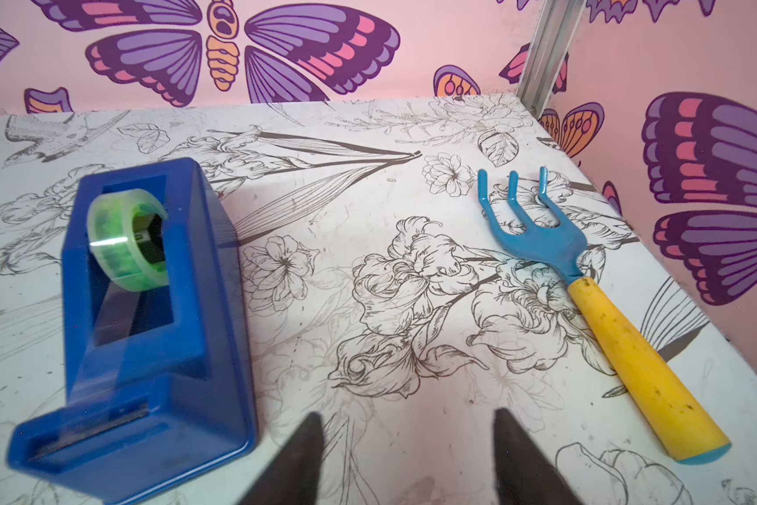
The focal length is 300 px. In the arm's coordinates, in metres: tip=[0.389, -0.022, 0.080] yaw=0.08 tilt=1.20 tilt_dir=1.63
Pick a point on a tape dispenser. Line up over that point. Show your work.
Tape dispenser: at (203, 330)
Going straight down, the gripper lands at: (403, 470)
Error right in the picture ≈ -0.092 m
Error up in the picture ≈ 0.040 m
Picture right, in the arm's axes = (cos(yaw), sin(yaw)) = (cos(0.08), sin(0.08)) = (0.997, 0.080)
Picture up, in the arm's axes = (-sin(yaw), cos(yaw)) = (-0.080, 0.997)
Move = error right × picture right + error up × picture up = -0.092 × (0.997, 0.080) + 0.040 × (-0.080, 0.997) = (-0.095, 0.033) m
Goal = tip + move = (0.389, -0.022) + (-0.095, 0.033) = (0.294, 0.011) m
Distance to move = √((-0.095)² + 0.033²) = 0.101 m
Already lined up (within 0.02 m)? 0.101 ≥ 0.02, so no
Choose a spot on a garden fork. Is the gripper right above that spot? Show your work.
Garden fork: at (632, 347)
Going straight down, the gripper lands at: (403, 470)
Error right in the picture ≈ 0.130 m
Error up in the picture ≈ 0.054 m
Picture right, in the arm's axes = (cos(yaw), sin(yaw)) = (cos(0.08), sin(0.08)) = (0.997, 0.080)
Picture up, in the arm's axes = (-sin(yaw), cos(yaw)) = (-0.080, 0.997)
Move = error right × picture right + error up × picture up = 0.130 × (0.997, 0.080) + 0.054 × (-0.080, 0.997) = (0.125, 0.064) m
Goal = tip + move = (0.389, -0.022) + (0.125, 0.064) = (0.514, 0.042) m
Distance to move = √(0.125² + 0.064²) = 0.140 m
Lined up (within 0.02 m)? 0.140 ≥ 0.02, so no
